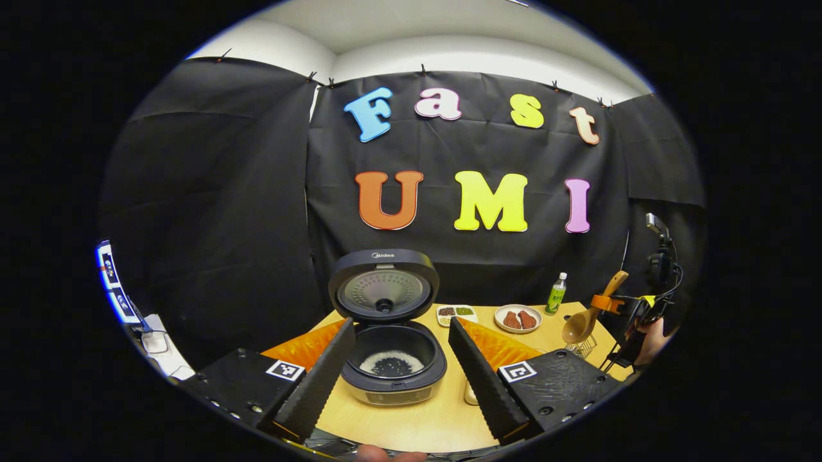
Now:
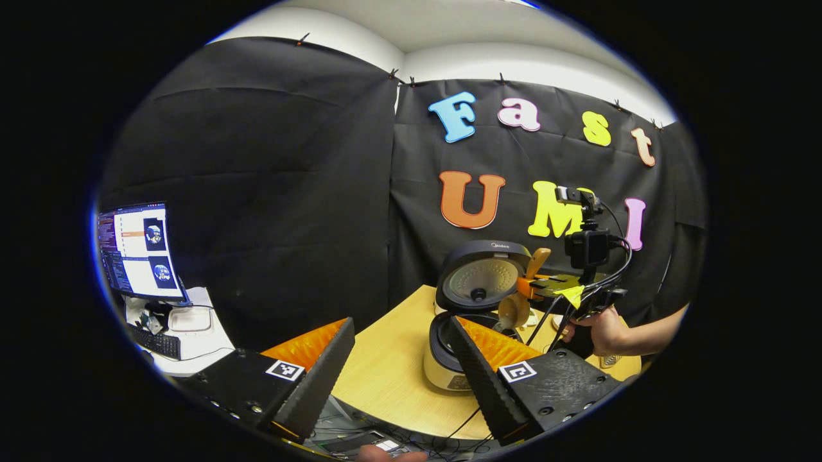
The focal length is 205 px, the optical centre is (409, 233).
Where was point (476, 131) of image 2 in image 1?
[391, 126]
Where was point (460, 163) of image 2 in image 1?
[377, 162]
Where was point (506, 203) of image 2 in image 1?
[427, 198]
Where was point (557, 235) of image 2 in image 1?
[488, 226]
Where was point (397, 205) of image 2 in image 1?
[316, 213]
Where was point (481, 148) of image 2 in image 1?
[398, 144]
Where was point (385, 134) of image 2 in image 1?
[299, 141]
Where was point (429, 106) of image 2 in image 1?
[345, 107]
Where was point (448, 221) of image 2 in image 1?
[368, 224]
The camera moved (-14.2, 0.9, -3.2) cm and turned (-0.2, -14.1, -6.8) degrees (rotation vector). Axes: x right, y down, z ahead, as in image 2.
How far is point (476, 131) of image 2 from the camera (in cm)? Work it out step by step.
Match in image 1: (391, 126)
Lens distortion: too large to triangulate
Depth by eye: about 87.1 cm
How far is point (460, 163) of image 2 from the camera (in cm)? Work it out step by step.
Match in image 1: (377, 162)
Lens distortion: too large to triangulate
Depth by eye: about 92.7 cm
